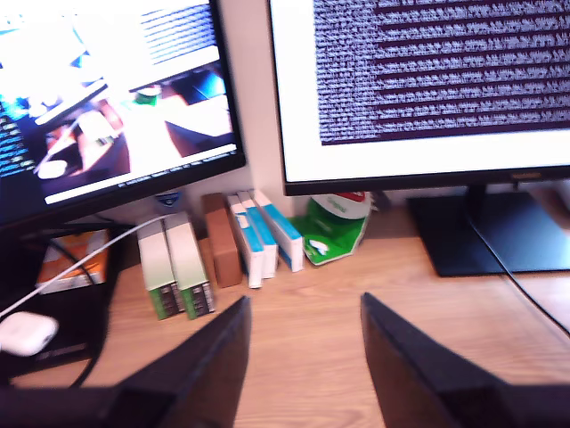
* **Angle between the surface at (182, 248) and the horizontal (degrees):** 1
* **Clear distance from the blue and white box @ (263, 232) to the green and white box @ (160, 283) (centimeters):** 10
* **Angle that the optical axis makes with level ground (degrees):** 33
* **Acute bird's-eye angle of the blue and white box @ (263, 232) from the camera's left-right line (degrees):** 74
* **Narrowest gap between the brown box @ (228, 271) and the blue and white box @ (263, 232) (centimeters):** 2
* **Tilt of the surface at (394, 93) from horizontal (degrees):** 85
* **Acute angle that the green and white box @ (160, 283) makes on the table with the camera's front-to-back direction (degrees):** 19
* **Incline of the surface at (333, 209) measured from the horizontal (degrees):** 79
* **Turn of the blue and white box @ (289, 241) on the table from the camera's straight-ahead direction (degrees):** 23
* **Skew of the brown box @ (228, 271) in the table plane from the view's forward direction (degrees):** 12
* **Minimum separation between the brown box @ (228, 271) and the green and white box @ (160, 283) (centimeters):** 5
